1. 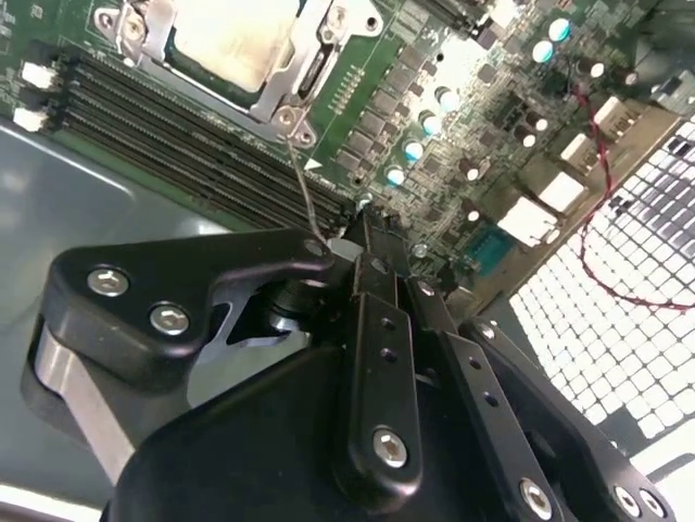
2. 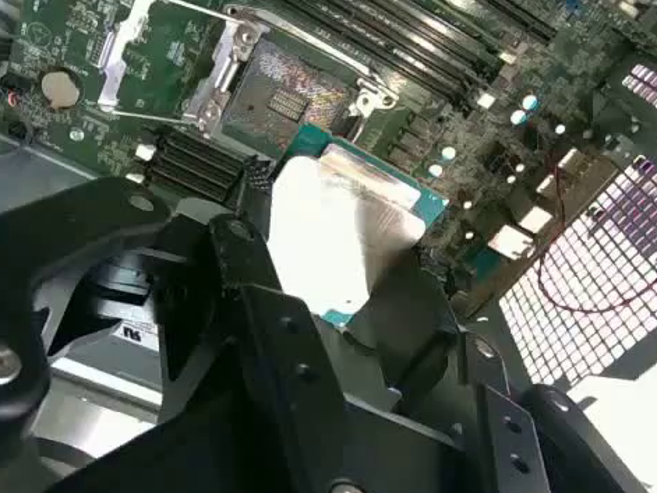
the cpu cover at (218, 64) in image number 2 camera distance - 28.4 centimeters.
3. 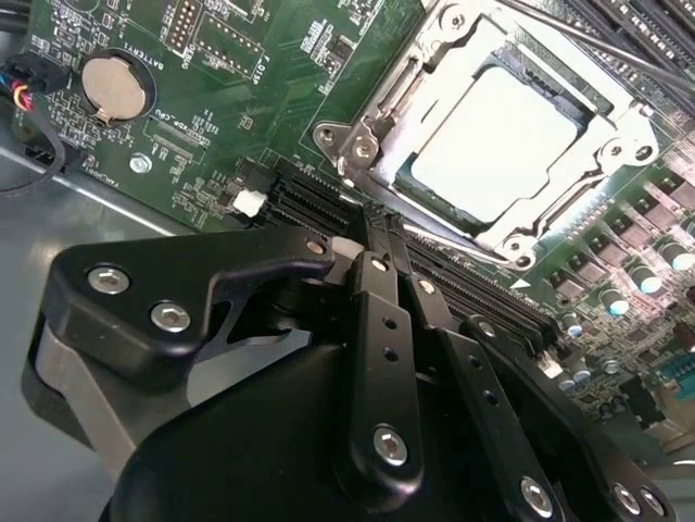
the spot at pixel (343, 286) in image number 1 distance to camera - 11.5 centimeters.
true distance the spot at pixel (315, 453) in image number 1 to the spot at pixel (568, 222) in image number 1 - 16.9 centimeters.
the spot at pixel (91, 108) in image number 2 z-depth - 30.5 centimeters.
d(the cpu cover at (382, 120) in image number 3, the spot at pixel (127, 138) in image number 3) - 9.0 centimeters.
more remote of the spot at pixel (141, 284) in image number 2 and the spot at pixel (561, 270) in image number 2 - The spot at pixel (561, 270) in image number 2.
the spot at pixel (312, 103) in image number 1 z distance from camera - 19.0 centimeters.
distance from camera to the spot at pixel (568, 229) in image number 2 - 31.3 centimeters.
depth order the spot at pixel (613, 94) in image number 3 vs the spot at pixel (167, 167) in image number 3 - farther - The spot at pixel (167, 167) in image number 3.
